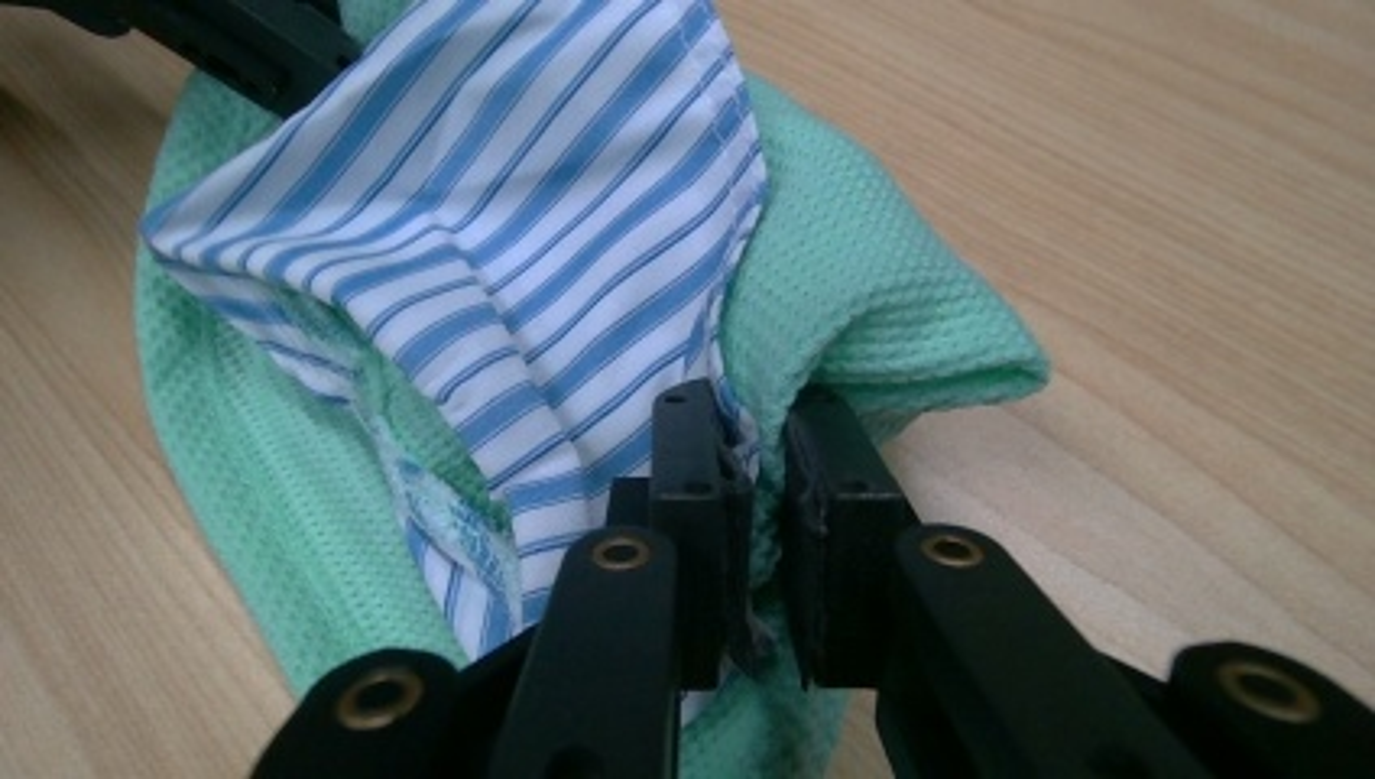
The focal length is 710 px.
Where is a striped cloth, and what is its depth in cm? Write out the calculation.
Pixel: (484, 222)
Edge pixels: (355, 407), (746, 101)
Size in the image = √((746 − 355)² + (407 − 101)²) = 497 px
Real size ≈ 8.1 cm
Depth = focal length × real size / size in the image = 710 × 8.1 / 497 = 11.6 cm
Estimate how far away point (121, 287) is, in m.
0.156
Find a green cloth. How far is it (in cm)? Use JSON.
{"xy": [860, 313], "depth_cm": 8.8}
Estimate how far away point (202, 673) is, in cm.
11.9
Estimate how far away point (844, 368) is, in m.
0.092
